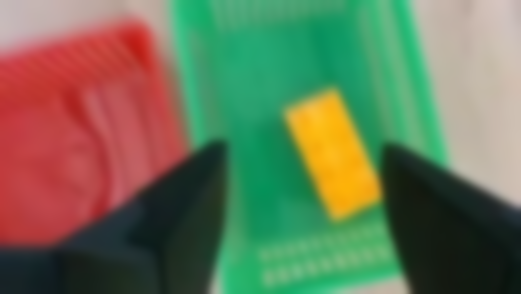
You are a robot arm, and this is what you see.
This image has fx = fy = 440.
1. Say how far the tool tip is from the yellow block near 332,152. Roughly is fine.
14cm
